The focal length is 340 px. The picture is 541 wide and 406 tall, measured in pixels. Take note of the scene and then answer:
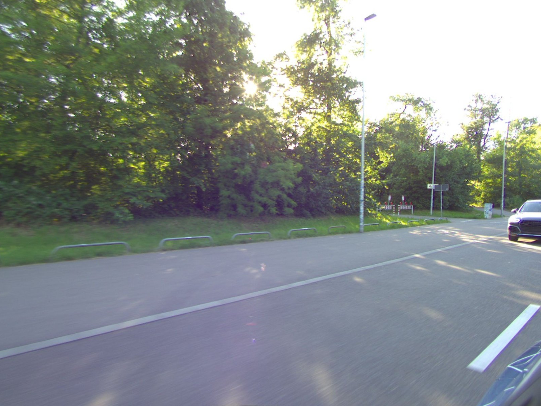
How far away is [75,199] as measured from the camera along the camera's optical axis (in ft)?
43.0

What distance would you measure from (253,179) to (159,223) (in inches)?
210

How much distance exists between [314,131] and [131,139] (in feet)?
49.5

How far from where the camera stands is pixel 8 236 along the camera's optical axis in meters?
10.1

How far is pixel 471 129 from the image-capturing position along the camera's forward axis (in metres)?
74.0

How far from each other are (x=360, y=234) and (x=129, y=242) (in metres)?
9.62

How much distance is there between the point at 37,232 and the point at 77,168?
461 centimetres

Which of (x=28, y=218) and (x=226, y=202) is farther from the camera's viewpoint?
(x=226, y=202)

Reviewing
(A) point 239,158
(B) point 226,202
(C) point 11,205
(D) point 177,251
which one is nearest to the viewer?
(D) point 177,251

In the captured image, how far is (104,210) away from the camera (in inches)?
495

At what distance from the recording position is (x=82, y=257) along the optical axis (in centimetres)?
830

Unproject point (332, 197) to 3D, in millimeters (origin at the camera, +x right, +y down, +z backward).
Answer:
(3912, -320, -21680)

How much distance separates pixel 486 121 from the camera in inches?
2892

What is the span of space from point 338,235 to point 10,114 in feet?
45.2

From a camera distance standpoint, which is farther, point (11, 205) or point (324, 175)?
point (324, 175)

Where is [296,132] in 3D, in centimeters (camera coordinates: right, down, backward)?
(163, -428, -2134)

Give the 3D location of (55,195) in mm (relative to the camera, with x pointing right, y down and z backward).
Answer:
(-8136, -267, -12217)

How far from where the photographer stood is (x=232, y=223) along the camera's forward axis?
638 inches

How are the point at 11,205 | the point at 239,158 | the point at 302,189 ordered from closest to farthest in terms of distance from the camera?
1. the point at 11,205
2. the point at 239,158
3. the point at 302,189

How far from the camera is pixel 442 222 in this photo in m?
23.9

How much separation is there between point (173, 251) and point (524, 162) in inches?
2387

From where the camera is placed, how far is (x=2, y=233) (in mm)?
10084

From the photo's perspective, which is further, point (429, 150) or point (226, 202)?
point (429, 150)
